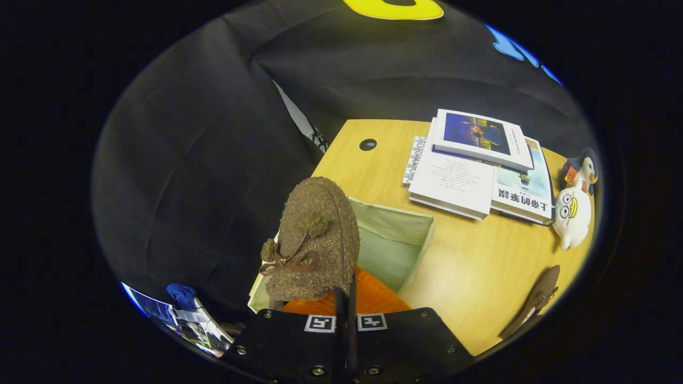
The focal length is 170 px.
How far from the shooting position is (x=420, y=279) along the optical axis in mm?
289

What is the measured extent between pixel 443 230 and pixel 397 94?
0.509m

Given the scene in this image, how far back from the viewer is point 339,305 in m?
0.081

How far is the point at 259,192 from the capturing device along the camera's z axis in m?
0.799

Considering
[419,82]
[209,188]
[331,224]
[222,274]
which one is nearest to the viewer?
[331,224]

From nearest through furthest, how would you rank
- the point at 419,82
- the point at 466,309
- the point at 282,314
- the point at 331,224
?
the point at 282,314, the point at 331,224, the point at 466,309, the point at 419,82

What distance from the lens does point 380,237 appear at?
0.350 metres

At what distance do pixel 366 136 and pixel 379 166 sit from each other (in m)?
0.167

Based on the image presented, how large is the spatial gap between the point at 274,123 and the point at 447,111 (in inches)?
29.04

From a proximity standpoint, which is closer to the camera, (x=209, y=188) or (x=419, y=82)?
(x=419, y=82)

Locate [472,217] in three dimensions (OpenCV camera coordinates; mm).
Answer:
(269, 47, 304)

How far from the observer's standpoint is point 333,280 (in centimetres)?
10.1

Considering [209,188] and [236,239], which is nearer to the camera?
[209,188]

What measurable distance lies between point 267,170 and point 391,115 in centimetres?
63.7

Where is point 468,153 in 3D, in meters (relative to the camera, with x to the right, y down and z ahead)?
(0.249, -0.107, 0.286)

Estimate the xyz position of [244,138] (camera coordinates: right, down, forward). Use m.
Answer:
(-0.453, -0.305, 0.640)

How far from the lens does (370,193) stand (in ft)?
1.436

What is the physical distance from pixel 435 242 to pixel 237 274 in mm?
980

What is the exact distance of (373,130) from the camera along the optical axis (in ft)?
1.852

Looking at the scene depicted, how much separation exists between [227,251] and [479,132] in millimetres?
1102

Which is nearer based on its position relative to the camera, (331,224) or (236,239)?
(331,224)

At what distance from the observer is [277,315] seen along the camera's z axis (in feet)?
0.200

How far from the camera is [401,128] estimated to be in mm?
524
